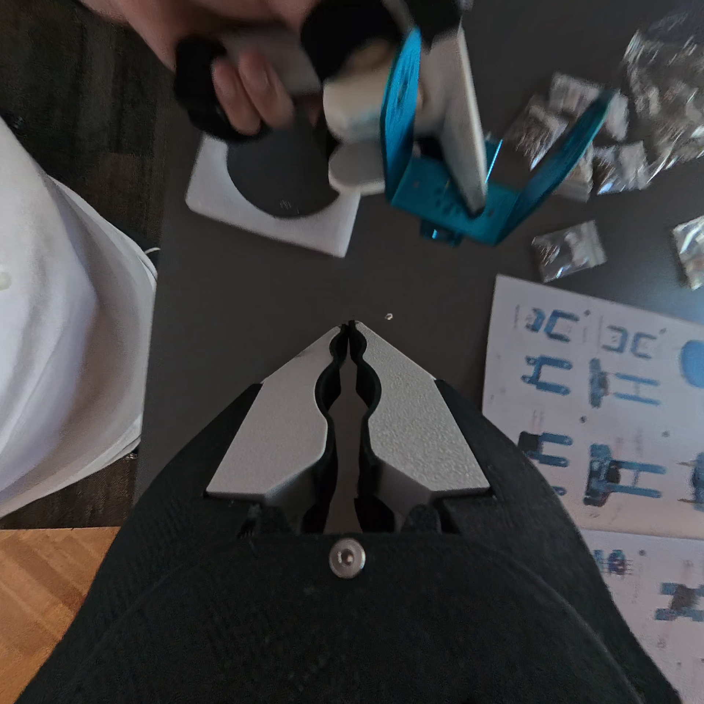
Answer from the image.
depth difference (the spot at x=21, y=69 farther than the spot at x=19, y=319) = 97 cm
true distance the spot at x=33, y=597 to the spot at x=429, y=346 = 178 cm
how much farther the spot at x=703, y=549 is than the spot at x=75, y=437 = 8 cm
